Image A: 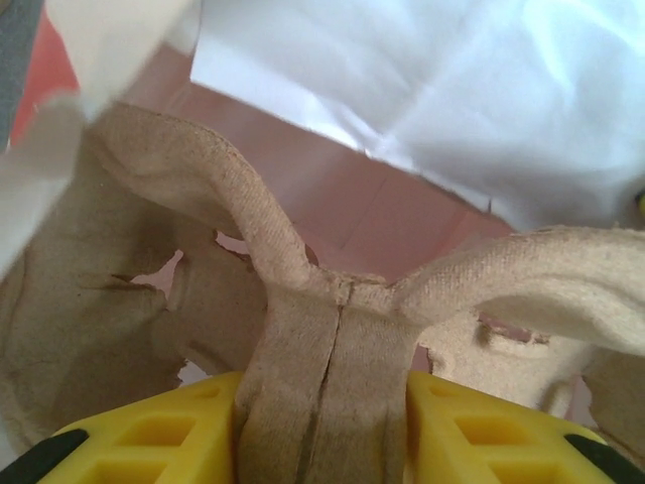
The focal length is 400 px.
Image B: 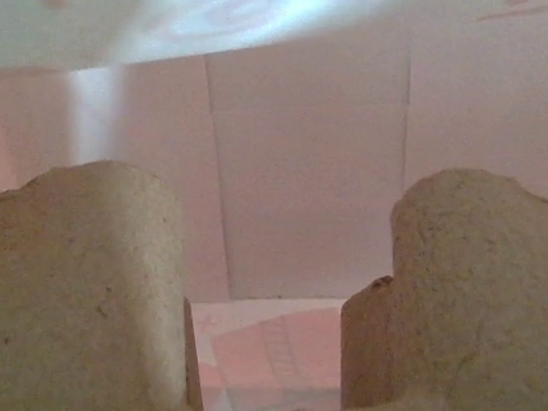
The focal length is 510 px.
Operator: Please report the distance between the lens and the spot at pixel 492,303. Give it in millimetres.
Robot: around 68 millimetres
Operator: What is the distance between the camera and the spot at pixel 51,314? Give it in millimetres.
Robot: around 65 millimetres
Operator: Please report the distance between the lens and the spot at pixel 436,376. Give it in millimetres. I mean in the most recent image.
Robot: around 66 millimetres
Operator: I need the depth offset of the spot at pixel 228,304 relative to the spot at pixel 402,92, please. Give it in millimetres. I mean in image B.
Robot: around 30 millimetres
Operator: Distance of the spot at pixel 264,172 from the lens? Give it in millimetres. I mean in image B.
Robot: around 181 millimetres
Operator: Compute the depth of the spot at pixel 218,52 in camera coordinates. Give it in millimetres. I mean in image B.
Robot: around 170 millimetres
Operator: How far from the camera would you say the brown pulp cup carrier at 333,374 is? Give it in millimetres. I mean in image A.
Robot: around 68 millimetres
